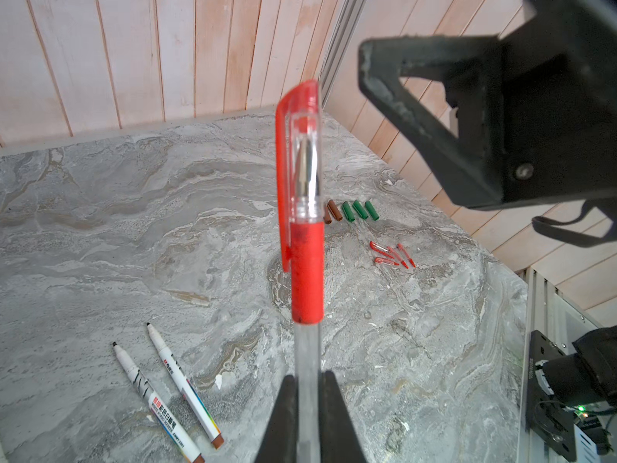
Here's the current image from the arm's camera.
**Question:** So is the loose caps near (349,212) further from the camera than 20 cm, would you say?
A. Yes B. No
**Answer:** A

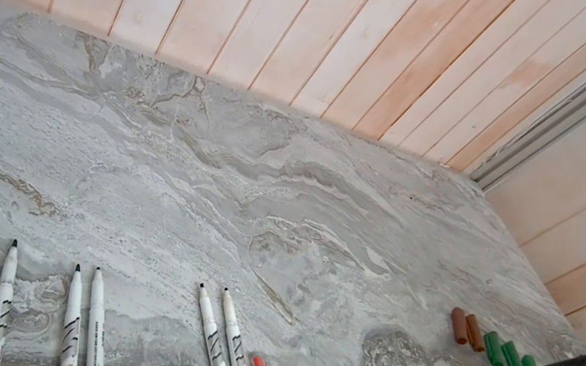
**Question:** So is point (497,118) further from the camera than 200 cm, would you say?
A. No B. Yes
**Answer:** A

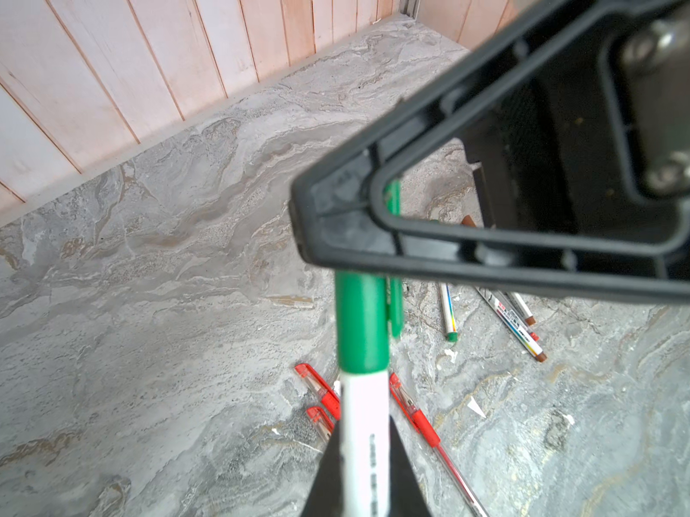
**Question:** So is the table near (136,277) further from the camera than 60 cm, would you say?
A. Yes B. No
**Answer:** B

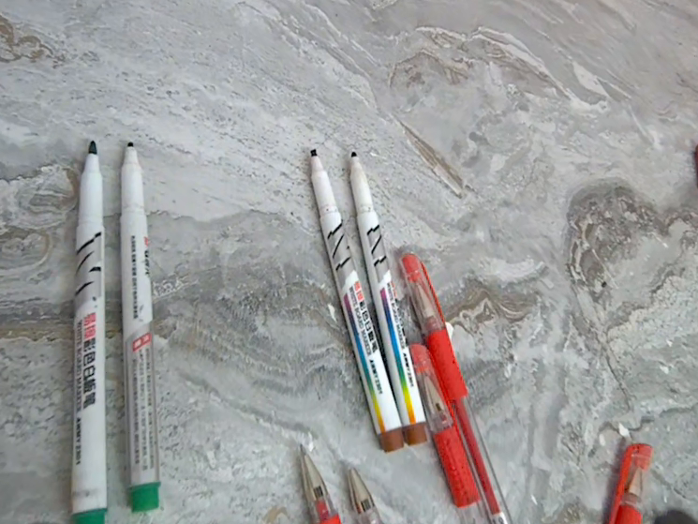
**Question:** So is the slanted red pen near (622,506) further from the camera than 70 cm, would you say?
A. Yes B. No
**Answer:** B

